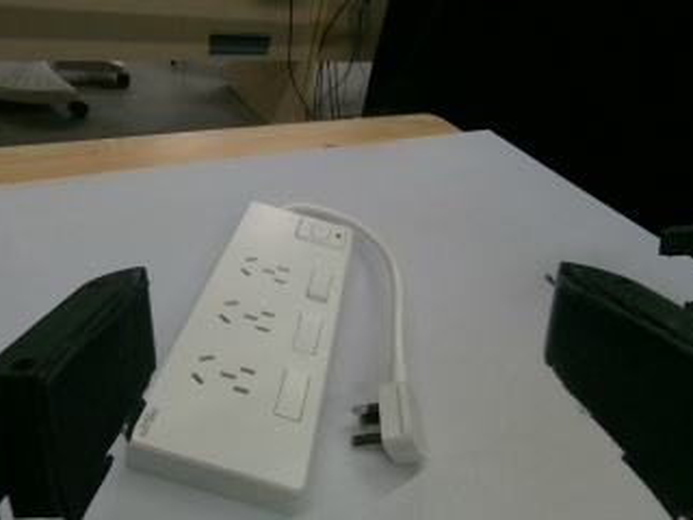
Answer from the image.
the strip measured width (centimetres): 8.4
